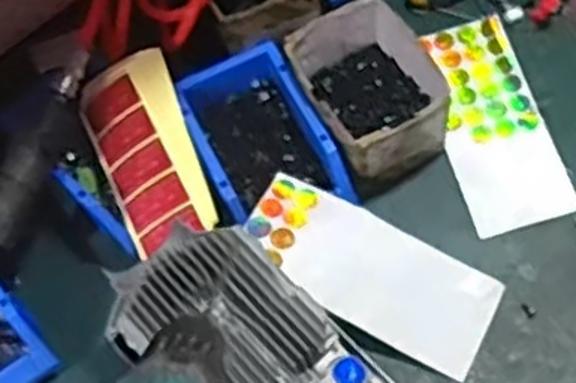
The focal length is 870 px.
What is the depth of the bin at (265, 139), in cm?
84.2
